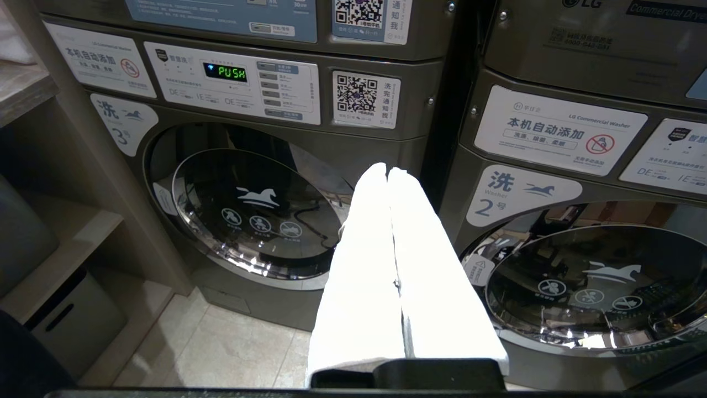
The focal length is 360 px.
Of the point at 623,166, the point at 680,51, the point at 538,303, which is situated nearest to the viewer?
the point at 680,51

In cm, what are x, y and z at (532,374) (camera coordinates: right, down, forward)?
(52.6, 50.1, 105.6)

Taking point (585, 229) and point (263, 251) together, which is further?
point (263, 251)

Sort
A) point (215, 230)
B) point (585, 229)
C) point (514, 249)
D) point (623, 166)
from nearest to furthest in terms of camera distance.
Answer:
point (623, 166) < point (585, 229) < point (514, 249) < point (215, 230)

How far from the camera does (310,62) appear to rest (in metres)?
0.512

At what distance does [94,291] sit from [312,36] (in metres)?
1.027

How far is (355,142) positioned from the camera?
1.993ft

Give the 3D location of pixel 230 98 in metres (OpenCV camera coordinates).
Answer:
(-0.198, -0.170, 0.585)

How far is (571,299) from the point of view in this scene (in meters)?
0.767

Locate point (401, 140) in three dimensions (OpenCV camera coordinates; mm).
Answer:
(78, -102, 590)

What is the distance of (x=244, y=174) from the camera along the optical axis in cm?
74.6

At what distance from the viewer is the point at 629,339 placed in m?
0.811

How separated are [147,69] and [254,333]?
3.050 feet

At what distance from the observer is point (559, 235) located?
64.4 cm

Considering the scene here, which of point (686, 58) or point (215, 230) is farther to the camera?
point (215, 230)

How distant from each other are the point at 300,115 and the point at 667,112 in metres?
0.489

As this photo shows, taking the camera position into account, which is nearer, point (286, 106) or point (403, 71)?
point (403, 71)

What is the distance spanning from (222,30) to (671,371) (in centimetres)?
124.9

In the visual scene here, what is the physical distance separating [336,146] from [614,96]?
15.51 inches

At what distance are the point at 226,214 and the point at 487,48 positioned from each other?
2.158 feet

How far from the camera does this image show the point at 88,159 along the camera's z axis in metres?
0.829

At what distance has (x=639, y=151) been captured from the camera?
0.482 meters

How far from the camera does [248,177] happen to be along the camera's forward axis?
75.0cm
